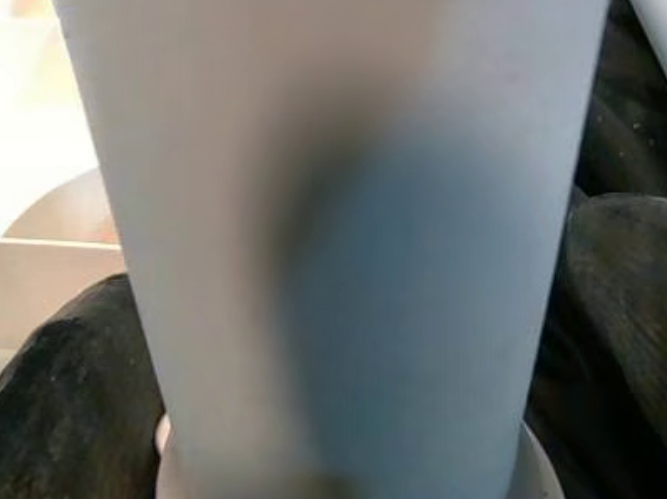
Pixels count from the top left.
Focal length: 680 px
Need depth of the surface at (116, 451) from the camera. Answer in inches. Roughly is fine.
about 3 in

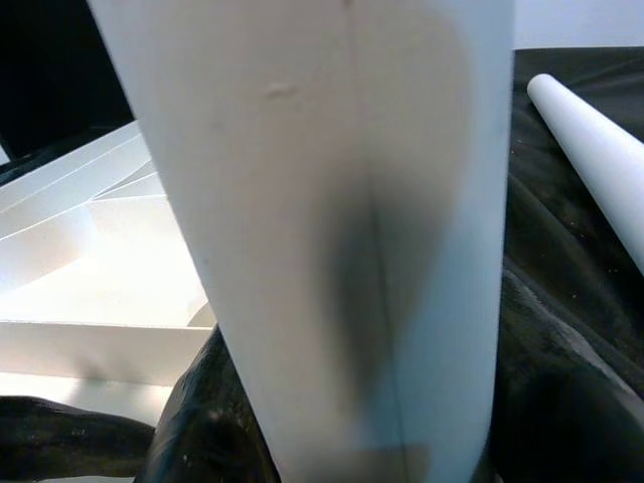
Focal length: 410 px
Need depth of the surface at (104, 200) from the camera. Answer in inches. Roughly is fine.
about 12 in

